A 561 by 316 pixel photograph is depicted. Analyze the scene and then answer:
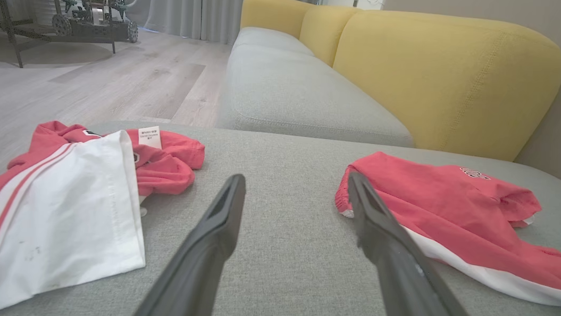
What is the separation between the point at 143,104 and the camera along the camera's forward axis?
4.376 ft

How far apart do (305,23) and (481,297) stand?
8.203 feet

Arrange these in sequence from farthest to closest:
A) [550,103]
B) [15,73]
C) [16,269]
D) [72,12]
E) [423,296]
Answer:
[72,12]
[15,73]
[550,103]
[16,269]
[423,296]

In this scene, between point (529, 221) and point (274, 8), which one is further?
point (274, 8)

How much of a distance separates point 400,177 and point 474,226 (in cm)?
9.2

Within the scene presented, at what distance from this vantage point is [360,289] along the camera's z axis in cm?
23.4

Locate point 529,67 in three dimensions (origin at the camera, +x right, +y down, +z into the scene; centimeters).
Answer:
(61.8, -22.2, 58.7)

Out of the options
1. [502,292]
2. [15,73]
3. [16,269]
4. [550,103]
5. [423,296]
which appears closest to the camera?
[423,296]

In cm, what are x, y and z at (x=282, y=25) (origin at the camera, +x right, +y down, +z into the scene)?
(1.0, -130.3, 247.2)

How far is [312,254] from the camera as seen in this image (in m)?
0.255

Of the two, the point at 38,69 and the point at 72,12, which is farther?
the point at 72,12

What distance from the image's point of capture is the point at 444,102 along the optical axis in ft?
2.274

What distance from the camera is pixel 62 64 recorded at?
64.50 inches

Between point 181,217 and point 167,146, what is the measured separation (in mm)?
107

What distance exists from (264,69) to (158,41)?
2333mm

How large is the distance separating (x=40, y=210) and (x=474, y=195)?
0.419 metres

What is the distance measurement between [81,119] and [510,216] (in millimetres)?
1411

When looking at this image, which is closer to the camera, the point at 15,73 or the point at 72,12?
the point at 15,73

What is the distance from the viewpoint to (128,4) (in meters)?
2.976

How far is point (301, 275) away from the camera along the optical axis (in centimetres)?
23.6

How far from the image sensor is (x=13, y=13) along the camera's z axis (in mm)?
2092

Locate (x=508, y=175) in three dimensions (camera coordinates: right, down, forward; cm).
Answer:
(45.6, 3.7, 49.5)

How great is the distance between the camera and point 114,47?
2047 millimetres
